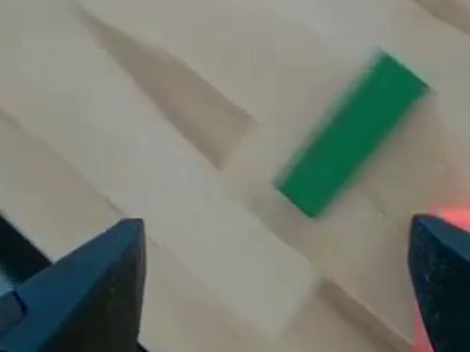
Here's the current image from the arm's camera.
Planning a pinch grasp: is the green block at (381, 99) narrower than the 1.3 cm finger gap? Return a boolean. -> False
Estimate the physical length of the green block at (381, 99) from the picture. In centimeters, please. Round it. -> It's about 7 cm long.
